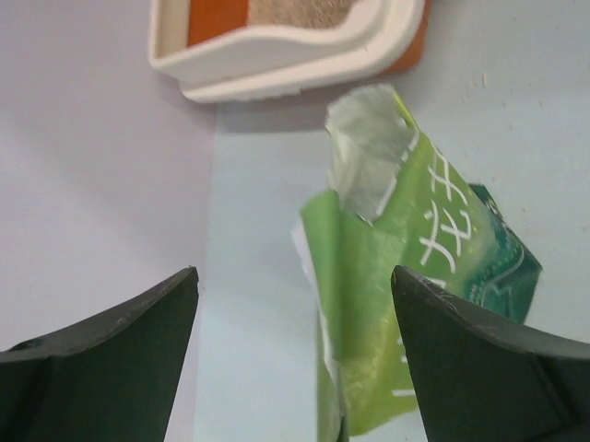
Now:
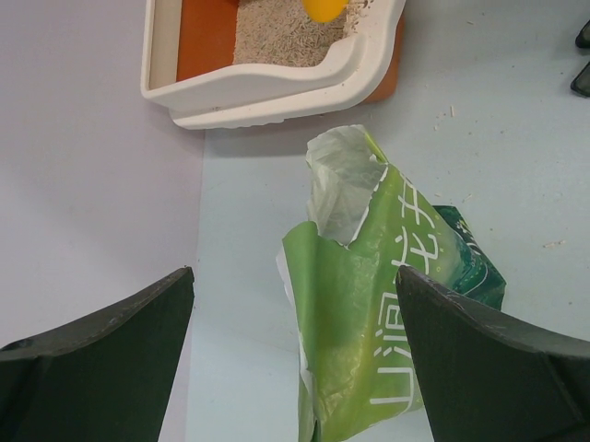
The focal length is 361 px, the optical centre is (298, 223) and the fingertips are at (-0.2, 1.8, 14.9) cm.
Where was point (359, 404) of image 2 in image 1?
[380, 396]
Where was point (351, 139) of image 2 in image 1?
[378, 103]
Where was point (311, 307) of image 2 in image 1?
[335, 286]
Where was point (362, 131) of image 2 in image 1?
[391, 92]
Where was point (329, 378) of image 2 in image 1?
[349, 365]
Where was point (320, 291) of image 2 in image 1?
[343, 269]
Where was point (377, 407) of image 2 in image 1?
[400, 399]
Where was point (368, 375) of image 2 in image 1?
[391, 364]
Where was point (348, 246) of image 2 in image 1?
[372, 222]
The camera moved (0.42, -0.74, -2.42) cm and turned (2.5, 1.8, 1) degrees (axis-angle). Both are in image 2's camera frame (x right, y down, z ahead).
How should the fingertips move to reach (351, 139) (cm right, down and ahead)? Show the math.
Same point in image 1: (378, 103)
Lens distortion: small
With the camera's turn undone = (378, 103) rotated by (-2.5, -1.8, -1) degrees = (363, 120)
Disparity in y = 120 - 139 = -19 px
Pixels from centre = 120 - 223 = -103 px
Depth = (focal length * move down - pixels from centre * move ahead) / disparity = (361 * (-0.74) - (-103) * (-2.42)) / (-19) = (-267.14 - 249.26) / (-19) = -516.4 / (-19) = 27.2 cm
Right of the camera = (x - centre x) * depth / focal length = (351 - 298) * 27.2 / 361 = 4.0 cm
Down from the camera = (y - centre y) * depth / focal length = (139 - 223) * 27.2 / 361 = -6.3 cm
From the fingertips = (right, down, depth) - fingertips = (4.0, -6.3, 27.2) - (-0.2, 1.8, 14.9) = (4.2, -8.1, 12.3) cm
Between the fingers? no
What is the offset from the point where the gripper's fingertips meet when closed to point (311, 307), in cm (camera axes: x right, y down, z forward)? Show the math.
Same point in image 1: (335, 286)
Lens distortion: small, but the parallax is too slight for a reliable depth
Depth by eye: about 17.6 cm
Right of the camera = (x - centre x) * depth / focal length = (311 - 298) * 17.6 / 361 = 0.6 cm
Down from the camera = (y - centre y) * depth / focal length = (307 - 223) * 17.6 / 361 = 4.1 cm
From the fingertips = (right, down, depth) - fingertips = (0.6, 4.1, 17.6) - (-0.2, 1.8, 14.9) = (0.8, 2.3, 2.7) cm
Between the fingers? no
